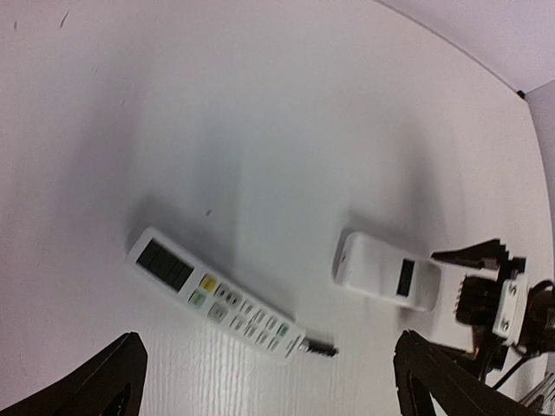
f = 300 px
**Question:** State whether the keypad remote seen at (217, 295) appears left or right of the gripper. Answer in a sentence.
**Answer:** In this image, the keypad remote seen at (217, 295) sits on the gripper's left.

**Question:** Moving forward 7 cm along where it's aimed, does the hand stay short of the keypad remote seen at (217, 295)?
**Answer:** yes

